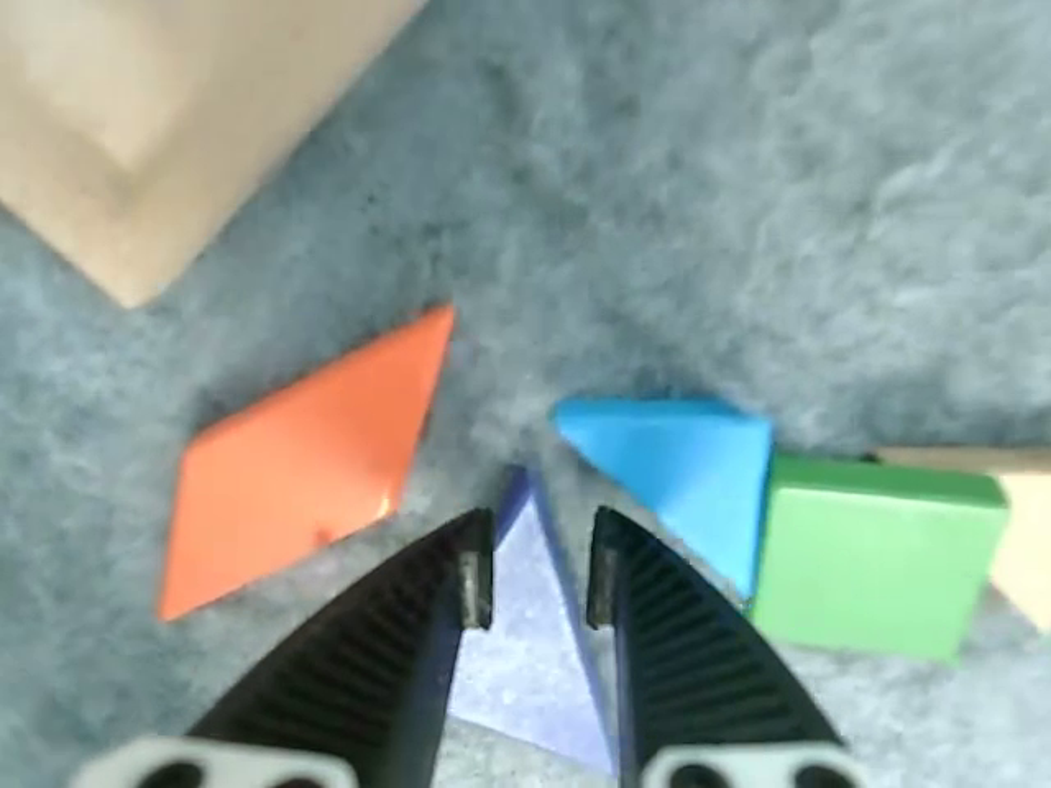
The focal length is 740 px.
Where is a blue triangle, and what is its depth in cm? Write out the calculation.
Position in the image: (682, 468)
Edges: (647, 508), (735, 409)
Apparent size = √((735 − 647)² + (508 − 409)²) = 132 px
Physical size ≈ 2.1 cm
Depth = focal length × physical size ÷ apparent size = 740 × 2.1 ÷ 132 = 11.8 cm
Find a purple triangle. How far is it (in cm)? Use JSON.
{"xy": [529, 632], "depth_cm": 13.4}
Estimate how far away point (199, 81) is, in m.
0.10
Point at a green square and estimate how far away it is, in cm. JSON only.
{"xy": [877, 549], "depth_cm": 11.8}
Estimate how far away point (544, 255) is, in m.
0.11
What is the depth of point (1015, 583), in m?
0.13
